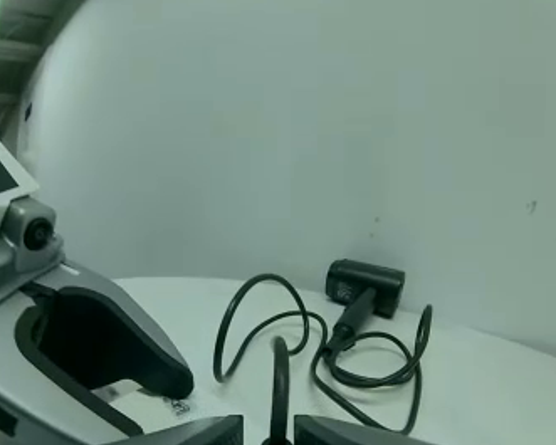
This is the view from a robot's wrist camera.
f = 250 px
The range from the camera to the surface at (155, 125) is 716 mm.
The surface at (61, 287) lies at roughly 111 mm from the camera.
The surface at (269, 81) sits 530 mm from the camera.
